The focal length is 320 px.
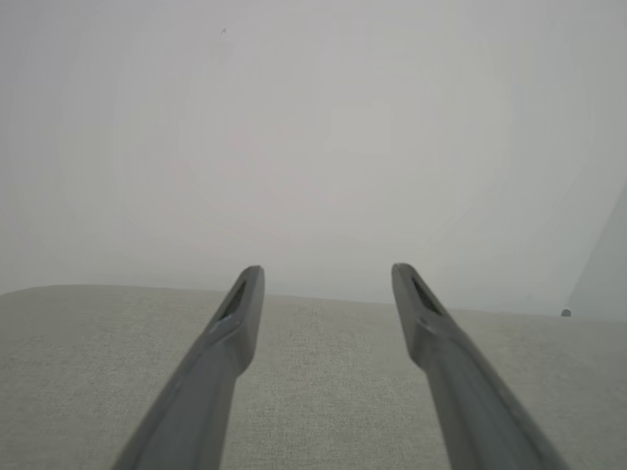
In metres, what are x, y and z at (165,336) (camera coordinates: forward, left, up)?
(0.347, 0.155, -0.106)

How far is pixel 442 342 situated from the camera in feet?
0.243

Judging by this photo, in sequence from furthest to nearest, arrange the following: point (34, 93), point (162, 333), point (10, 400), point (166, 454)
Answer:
point (34, 93) > point (162, 333) > point (10, 400) > point (166, 454)

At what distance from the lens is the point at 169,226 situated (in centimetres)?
55.2

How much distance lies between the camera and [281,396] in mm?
282

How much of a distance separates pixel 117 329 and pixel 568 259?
0.832 m

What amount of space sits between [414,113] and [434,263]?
0.291 metres

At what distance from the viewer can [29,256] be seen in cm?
55.5

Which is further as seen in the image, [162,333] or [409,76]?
[409,76]

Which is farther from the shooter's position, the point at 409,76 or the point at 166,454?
the point at 409,76

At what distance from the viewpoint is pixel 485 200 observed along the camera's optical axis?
592mm

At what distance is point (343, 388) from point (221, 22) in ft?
1.568

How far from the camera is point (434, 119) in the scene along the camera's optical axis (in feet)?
1.714

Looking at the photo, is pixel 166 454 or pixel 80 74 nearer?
pixel 166 454

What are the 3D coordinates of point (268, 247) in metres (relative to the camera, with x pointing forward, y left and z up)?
(0.582, 0.080, -0.022)

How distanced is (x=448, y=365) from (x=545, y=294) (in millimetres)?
802

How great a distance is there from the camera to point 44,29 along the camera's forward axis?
1.362ft

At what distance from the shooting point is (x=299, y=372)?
0.312 m

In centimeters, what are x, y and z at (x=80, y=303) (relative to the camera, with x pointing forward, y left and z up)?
(39.7, 28.0, -8.3)

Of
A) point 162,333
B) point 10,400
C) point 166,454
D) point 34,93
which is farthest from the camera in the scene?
point 34,93

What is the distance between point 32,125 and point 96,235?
0.186 metres

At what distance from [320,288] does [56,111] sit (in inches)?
19.86

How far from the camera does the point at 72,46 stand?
16.93 inches
